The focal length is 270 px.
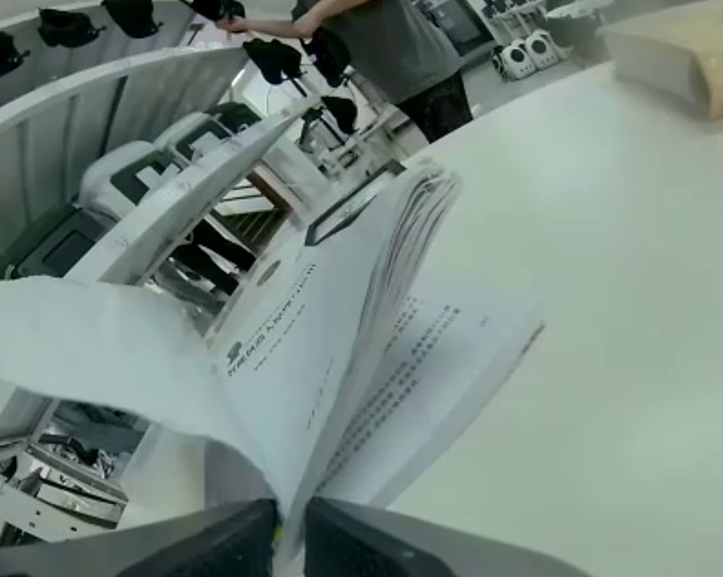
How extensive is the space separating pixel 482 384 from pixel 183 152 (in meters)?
1.038

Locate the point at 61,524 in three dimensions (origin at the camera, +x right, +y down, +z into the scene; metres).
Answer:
(-0.399, 0.306, 0.137)

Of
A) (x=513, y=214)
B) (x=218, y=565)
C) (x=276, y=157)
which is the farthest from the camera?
(x=276, y=157)

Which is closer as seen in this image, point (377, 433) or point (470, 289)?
point (377, 433)

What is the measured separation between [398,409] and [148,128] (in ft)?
4.642

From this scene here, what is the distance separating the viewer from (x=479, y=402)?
3.77 inches

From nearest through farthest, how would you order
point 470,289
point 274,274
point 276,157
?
1. point 470,289
2. point 274,274
3. point 276,157

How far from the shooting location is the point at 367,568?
52 millimetres

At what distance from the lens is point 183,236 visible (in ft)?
3.364

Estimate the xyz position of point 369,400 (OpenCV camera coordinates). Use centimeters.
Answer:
(0.5, 5.0, 11.8)

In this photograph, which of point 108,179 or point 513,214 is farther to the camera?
point 108,179

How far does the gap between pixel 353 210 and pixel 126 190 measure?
0.672 meters

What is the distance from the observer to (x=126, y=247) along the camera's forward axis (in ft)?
1.283

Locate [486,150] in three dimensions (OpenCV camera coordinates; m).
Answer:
(0.117, -0.129, 0.256)

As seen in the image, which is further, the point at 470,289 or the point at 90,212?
the point at 90,212

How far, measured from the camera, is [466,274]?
0.145 metres

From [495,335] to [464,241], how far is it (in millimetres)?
76

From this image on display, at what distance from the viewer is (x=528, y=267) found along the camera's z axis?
0.129 meters

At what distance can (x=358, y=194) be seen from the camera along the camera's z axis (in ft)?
1.204

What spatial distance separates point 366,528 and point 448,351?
0.245 ft

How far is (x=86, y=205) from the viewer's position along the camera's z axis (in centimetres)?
49.0

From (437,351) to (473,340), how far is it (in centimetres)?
1.6

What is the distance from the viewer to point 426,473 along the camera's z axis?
0.286 ft
